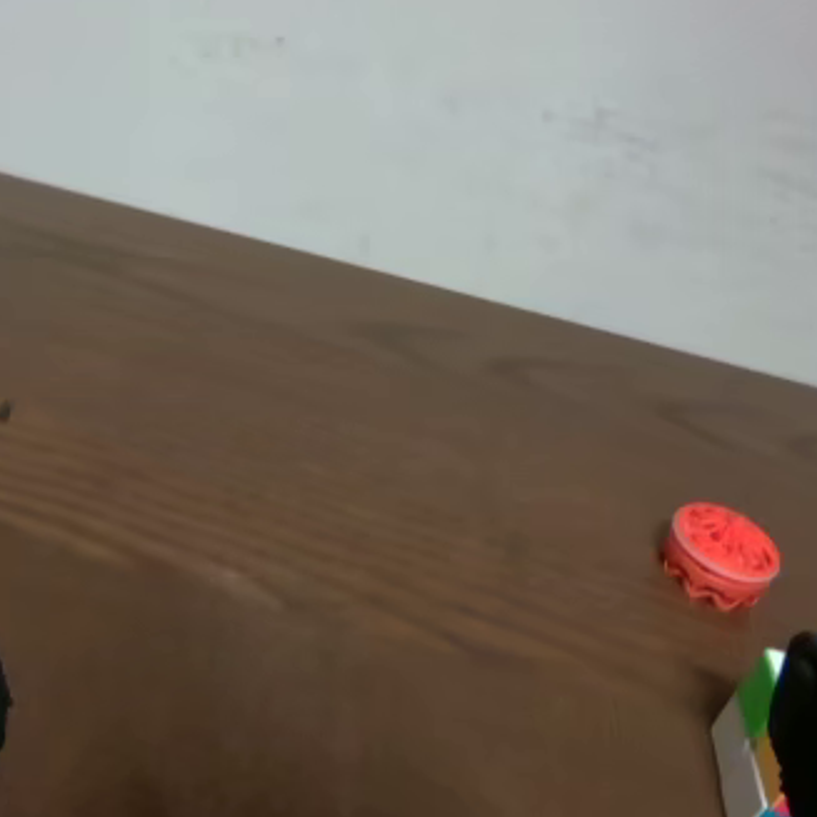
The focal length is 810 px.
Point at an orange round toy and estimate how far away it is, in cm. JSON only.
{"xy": [723, 558], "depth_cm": 37.5}
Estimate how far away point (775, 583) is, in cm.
40.6
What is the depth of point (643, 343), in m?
0.611
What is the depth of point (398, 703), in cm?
29.8
